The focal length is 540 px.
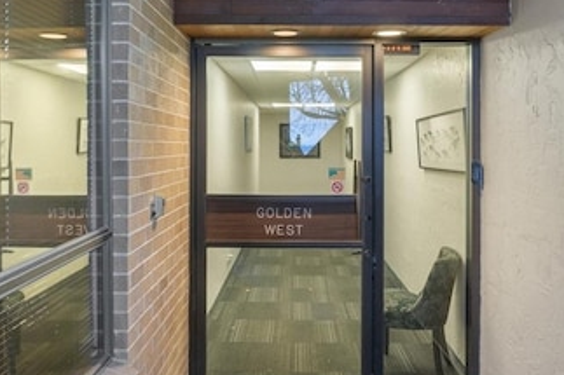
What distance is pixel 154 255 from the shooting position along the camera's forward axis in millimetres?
2435

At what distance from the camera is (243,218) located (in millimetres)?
3190

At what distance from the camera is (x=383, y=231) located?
3.18 metres

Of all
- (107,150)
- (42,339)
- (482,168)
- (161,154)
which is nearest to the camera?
(42,339)

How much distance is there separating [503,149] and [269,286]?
1583mm

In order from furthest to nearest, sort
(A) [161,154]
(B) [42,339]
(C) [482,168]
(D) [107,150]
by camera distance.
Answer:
(C) [482,168]
(A) [161,154]
(D) [107,150]
(B) [42,339]

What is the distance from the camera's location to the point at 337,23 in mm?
2736

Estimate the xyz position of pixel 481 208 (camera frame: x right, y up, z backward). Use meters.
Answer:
(1.15, -0.11, -3.10)

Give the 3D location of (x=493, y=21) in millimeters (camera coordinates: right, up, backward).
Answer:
(1097, 864, -2719)

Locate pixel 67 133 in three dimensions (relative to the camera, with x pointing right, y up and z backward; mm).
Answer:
(-723, 186, -1805)

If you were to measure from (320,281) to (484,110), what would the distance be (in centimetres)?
138

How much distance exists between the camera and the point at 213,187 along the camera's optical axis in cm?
320

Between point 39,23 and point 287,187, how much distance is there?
1.84 m

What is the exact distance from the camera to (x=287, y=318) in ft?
11.0

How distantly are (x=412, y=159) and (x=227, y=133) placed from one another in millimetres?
1144

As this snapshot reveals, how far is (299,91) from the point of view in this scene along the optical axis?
3.15 metres

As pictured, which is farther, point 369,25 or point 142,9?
point 369,25

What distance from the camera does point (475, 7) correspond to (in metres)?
2.72

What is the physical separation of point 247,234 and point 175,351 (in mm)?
746

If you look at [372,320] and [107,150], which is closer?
[107,150]

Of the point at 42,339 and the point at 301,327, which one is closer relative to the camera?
the point at 42,339

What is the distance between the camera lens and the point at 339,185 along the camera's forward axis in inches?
125

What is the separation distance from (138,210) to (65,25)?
0.76 m
